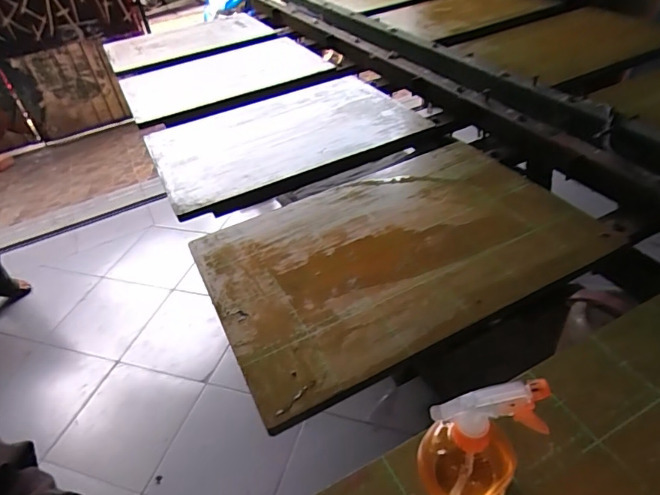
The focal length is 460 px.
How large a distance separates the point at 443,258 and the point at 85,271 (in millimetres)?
1899

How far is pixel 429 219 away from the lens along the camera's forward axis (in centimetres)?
77.8

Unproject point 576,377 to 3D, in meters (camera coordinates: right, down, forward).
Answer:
(0.283, 0.150, 0.528)

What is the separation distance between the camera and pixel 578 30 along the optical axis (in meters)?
1.18

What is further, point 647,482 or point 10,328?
point 10,328

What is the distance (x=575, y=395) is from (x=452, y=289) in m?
0.21

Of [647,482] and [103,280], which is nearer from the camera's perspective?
[647,482]

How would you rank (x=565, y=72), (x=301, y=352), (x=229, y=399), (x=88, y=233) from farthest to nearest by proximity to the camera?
(x=88, y=233) > (x=229, y=399) > (x=565, y=72) > (x=301, y=352)

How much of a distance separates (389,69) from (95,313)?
5.029ft

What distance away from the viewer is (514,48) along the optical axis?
4.009 ft

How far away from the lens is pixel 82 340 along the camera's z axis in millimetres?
1851

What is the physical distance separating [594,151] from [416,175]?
11.77 inches

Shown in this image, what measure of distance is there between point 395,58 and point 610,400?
1000 mm

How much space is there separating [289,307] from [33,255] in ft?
6.53

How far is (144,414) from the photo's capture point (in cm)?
163.8

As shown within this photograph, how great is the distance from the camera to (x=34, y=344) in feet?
6.14

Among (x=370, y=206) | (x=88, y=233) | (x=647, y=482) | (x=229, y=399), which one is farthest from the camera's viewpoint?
(x=88, y=233)

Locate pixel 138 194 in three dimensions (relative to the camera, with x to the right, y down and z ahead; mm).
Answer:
(-1033, -285, 2478)

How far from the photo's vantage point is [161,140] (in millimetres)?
1091

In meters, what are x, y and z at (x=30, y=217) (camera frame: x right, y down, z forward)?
(-1.626, -0.165, 2.495)

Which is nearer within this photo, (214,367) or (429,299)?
(429,299)

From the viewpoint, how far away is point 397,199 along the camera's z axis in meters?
0.83

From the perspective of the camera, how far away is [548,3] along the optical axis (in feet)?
4.51
